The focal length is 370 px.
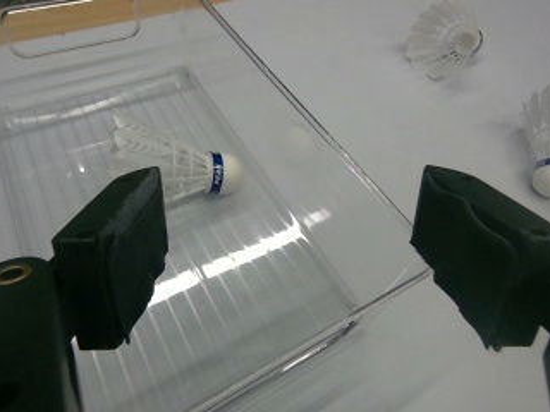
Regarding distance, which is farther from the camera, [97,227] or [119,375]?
[119,375]

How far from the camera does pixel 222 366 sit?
0.598 feet

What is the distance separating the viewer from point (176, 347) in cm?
18.5

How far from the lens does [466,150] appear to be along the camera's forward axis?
0.304 meters

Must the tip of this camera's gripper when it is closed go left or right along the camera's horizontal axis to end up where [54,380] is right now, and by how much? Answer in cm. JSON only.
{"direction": "left", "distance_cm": 3.1}

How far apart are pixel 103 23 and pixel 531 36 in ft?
1.541

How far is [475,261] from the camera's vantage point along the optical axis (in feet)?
0.270

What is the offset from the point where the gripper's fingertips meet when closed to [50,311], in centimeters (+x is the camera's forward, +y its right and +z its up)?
(-4.8, -3.9, -2.2)

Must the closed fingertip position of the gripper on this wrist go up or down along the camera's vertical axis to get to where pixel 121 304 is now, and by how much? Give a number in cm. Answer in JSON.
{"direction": "down", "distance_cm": 2.5}

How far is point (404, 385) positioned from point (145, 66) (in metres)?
0.302

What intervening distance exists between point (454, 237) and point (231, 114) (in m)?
0.233

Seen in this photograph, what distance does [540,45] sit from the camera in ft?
1.404

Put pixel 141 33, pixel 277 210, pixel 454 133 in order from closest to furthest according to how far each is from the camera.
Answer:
pixel 277 210, pixel 454 133, pixel 141 33

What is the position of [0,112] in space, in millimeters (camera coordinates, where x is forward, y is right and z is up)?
(263, -199, 68)

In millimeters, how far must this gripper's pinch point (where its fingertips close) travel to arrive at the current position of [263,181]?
149

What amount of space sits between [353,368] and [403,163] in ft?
0.520

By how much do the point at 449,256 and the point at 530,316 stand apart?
2.0 cm

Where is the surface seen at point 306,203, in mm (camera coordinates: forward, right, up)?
(251, 21, 2)

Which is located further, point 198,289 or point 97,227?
point 198,289

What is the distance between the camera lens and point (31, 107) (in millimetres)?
270

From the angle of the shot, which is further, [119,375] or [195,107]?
[195,107]

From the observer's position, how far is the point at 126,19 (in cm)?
35.7

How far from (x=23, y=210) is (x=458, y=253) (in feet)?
0.771

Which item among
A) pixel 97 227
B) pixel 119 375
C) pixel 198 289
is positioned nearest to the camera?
pixel 97 227

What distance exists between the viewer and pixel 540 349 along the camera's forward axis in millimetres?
212

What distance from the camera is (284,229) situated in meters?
0.235

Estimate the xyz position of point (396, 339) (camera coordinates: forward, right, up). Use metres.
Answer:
(0.204, 0.066, -0.072)
